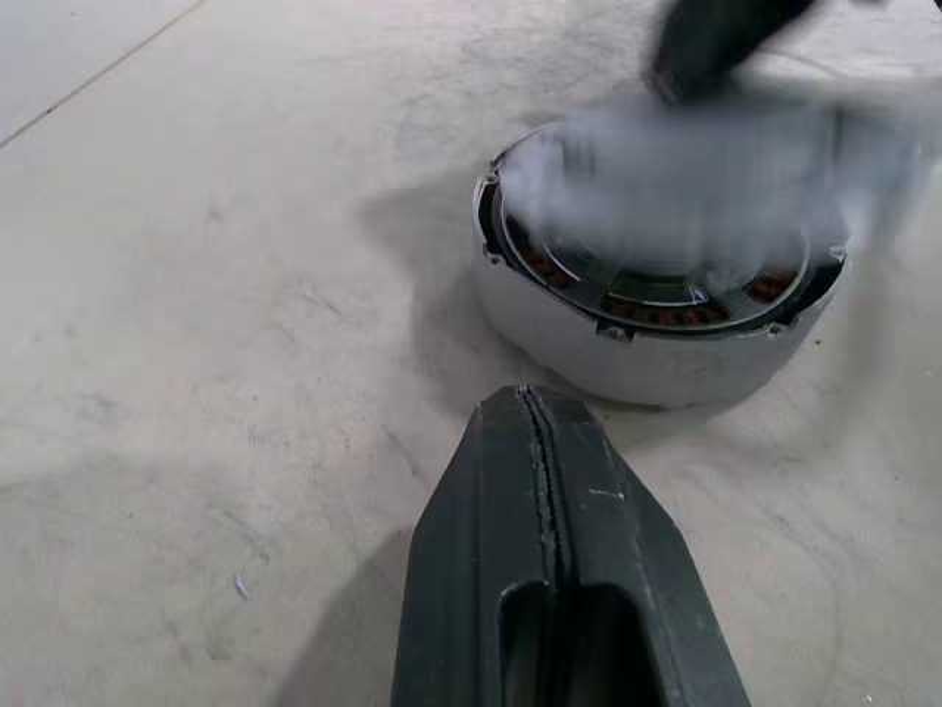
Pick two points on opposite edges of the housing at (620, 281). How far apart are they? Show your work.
Actual size ≈ 7.2 cm
Opposite edges: (476, 228), (798, 346)
Apparent size = sqrt((798 - 476)^2 + (346 - 228)^2) = 343 px
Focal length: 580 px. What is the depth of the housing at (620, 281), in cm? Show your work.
Distance = focal length * actual size / apparent size = 580 * 7.2 / 343 = 12.2 cm
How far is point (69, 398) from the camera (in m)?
0.14
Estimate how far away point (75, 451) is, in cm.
12.7
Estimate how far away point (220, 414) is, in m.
0.13
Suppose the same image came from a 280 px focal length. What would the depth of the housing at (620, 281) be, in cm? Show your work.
Distance = focal length * actual size / apparent size = 280 * 7.2 / 343 = 5.9 cm
